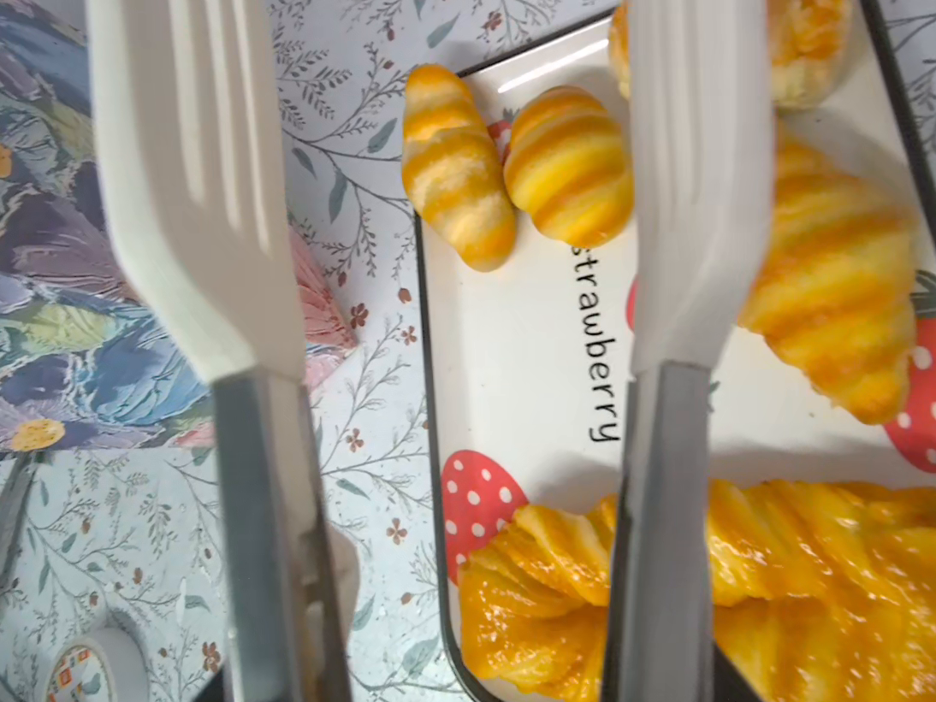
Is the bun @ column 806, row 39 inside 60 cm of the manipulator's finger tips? yes
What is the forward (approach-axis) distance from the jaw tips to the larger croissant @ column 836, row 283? About 15.0 cm.
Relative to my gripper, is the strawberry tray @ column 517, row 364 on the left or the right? Right, judging by the image.
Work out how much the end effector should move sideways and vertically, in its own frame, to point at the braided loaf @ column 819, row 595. Move the gripper 14.1 cm to the right and 12.0 cm down.
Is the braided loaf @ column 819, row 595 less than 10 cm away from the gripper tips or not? no
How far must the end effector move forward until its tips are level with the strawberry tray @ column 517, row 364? 22.3 cm along the approach axis.
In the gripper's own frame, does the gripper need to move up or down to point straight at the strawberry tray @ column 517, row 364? Shift down.
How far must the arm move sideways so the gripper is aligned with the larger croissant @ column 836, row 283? Around 15.0 cm to the right.
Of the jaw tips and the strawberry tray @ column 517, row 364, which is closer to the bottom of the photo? The jaw tips are nearer the bottom of the photo than the strawberry tray @ column 517, row 364.
